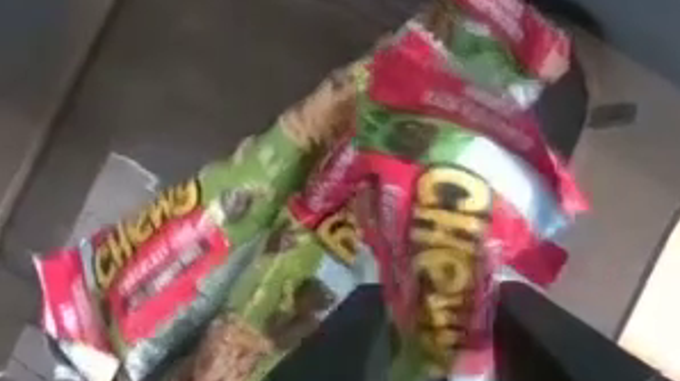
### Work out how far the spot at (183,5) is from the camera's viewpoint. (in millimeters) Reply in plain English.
Measured from the camera, the spot at (183,5) is 187 mm away.

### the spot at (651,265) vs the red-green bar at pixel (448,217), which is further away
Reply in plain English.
For the spot at (651,265) versus the red-green bar at pixel (448,217), the deeper object is the spot at (651,265).

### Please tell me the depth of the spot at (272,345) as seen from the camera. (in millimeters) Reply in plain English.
Measured from the camera, the spot at (272,345) is 152 mm away.

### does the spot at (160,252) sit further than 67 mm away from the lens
yes

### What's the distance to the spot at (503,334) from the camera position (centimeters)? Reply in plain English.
The spot at (503,334) appears at a camera distance of 9.3 cm.

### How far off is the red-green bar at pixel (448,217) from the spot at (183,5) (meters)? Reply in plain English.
Going straight from the spot at (183,5) to the red-green bar at pixel (448,217) covers 0.104 m.

